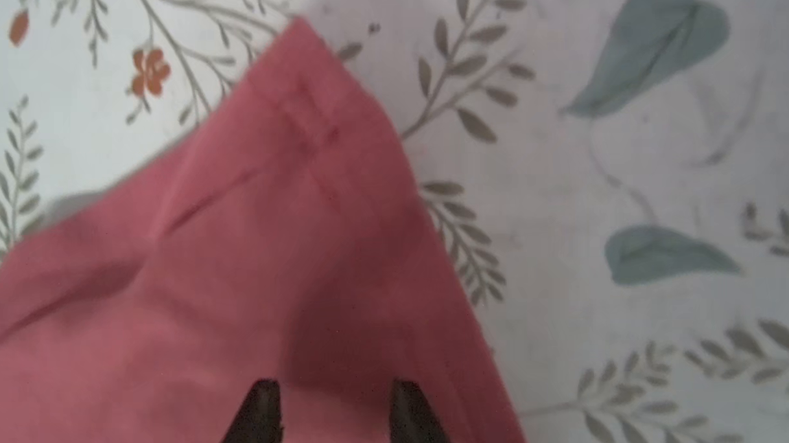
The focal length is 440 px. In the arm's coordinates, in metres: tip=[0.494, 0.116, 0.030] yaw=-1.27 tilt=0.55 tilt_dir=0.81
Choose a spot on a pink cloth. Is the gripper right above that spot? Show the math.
Pink cloth: pixel (256, 261)
Where the gripper would land: (342, 388)
Error right in the image ≈ -0.021 m
Error up in the image ≈ 0.027 m
Image right, in the arm's axes = (cos(yaw), sin(yaw)) = (cos(-1.27), sin(-1.27)) = (0.296, -0.955)
Image up, in the arm's axes = (-sin(yaw), cos(yaw)) = (0.955, 0.296)
Move = error right · image right + error up · image up = -0.021 · (0.296, -0.955) + 0.027 · (0.955, 0.296) = (0.020, 0.028) m
New position = tip + move = (0.494, 0.116) + (0.020, 0.028) = (0.514, 0.144) m
Length of the move = √(0.020² + 0.028²) = 0.034 m
Lined up (within 0.02 m)? 0.034 ≥ 0.02, so no
